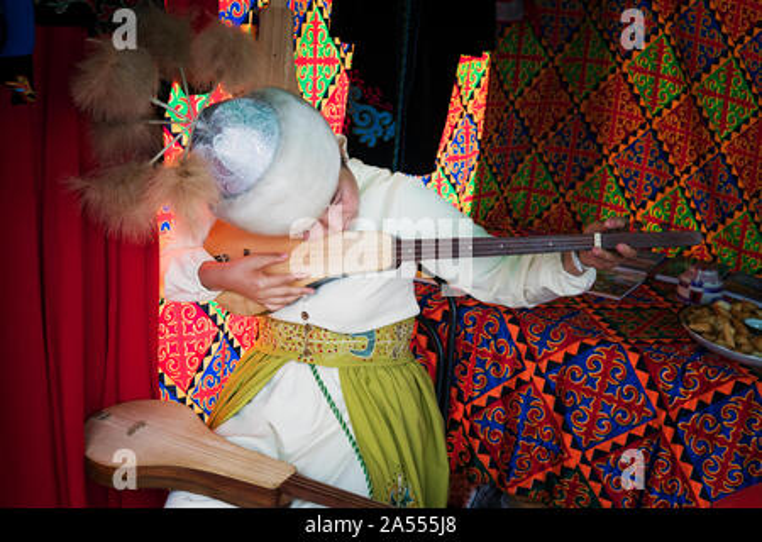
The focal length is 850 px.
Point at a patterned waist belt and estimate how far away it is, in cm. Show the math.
Pixel: (336, 342)
Edge pixels: (256, 341), (408, 346)
Apparent size = √((408 − 256)² + (346 − 341)²) = 152 px
Actual size ≈ 26.8 cm
Depth = focal length × actual size / apparent size = 850 × 26.8 / 152 = 149.9 cm
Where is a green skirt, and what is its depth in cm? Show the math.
Pixel: (368, 400)
Edge pixels: (259, 331), (447, 464)
Apparent size = √((447 − 259)² + (464 − 331)²) = 230 px
Actual size ≈ 40.4 cm
Depth = focal length × actual size / apparent size = 850 × 40.4 / 230 = 149.3 cm
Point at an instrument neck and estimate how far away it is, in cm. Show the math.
Pixel: (534, 243)
Edge pixels: (398, 249), (696, 232)
Apparent size = √((696 − 398)² + (249 − 232)²) = 298 px
Actual size ≈ 50.9 cm
Depth = focal length × actual size / apparent size = 850 × 50.9 / 298 = 145.2 cm
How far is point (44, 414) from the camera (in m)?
1.31
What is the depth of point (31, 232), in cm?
126.8
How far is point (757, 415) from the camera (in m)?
1.59
